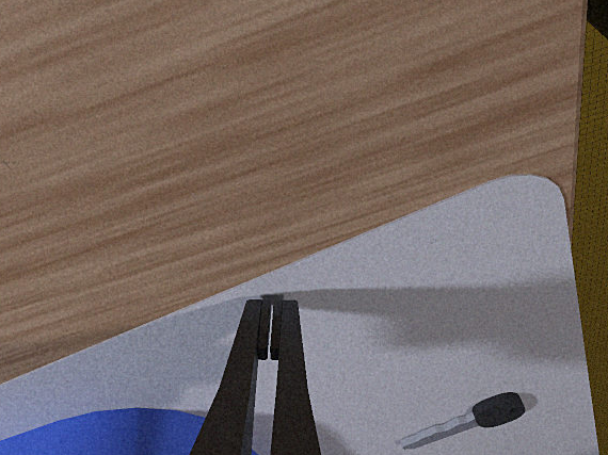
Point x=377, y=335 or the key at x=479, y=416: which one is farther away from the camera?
the key at x=479, y=416
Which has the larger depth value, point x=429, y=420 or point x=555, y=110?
point x=429, y=420
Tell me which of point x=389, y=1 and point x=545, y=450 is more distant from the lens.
point x=545, y=450
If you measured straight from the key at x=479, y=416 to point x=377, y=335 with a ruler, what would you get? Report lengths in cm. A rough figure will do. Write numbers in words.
seven centimetres
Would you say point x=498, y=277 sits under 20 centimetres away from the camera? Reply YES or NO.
YES
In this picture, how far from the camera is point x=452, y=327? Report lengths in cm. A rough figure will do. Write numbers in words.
seventeen centimetres
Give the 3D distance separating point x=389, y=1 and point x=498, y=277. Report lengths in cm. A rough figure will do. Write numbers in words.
nine centimetres
